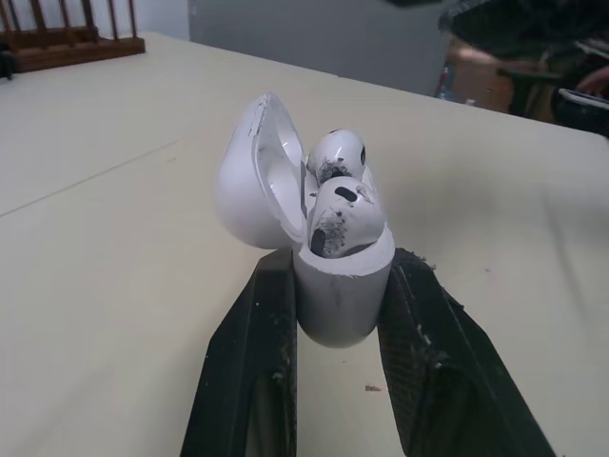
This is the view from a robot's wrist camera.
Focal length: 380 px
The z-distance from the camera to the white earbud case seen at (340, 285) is 6.9 cm.
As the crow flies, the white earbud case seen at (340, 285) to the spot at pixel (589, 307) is 18.0 cm.
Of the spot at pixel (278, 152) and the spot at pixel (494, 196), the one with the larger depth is the spot at pixel (494, 196).
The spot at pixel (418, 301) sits 6.6 cm from the camera.
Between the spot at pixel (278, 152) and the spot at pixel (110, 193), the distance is 19.1 cm.
